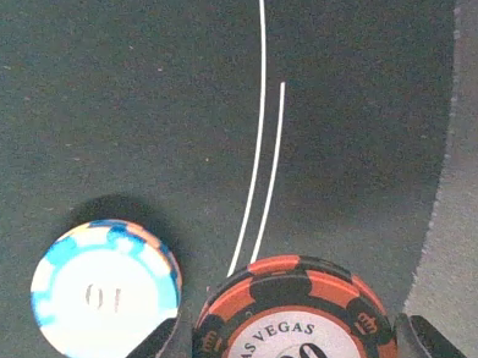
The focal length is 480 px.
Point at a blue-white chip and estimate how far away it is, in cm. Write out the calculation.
Position in the image: (104, 291)
Edge pixels: (45, 337), (159, 242)
Size in the image = √((159 - 45)² + (337 - 242)²) = 148 px
Actual size ≈ 4.2 cm
Distance = focal length × actual size / size in the image = 480 × 4.2 / 148 = 13.6 cm
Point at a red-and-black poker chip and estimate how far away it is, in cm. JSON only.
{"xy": [295, 357], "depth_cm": 8.7}
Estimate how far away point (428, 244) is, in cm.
14.0
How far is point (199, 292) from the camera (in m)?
0.140
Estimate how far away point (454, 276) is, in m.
0.142
